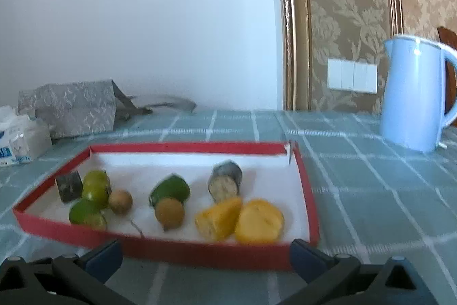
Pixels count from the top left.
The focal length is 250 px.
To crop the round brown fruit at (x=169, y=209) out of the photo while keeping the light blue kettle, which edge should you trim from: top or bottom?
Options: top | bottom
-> bottom
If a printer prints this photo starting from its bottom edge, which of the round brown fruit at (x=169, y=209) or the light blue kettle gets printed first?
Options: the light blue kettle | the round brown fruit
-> the round brown fruit
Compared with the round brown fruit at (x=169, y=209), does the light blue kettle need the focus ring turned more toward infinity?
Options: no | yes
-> yes
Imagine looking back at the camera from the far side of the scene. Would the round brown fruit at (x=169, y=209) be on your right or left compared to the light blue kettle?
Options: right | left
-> right
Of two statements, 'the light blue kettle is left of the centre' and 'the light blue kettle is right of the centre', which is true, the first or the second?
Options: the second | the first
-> the second
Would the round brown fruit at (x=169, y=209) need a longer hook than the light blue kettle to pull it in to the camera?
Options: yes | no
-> no
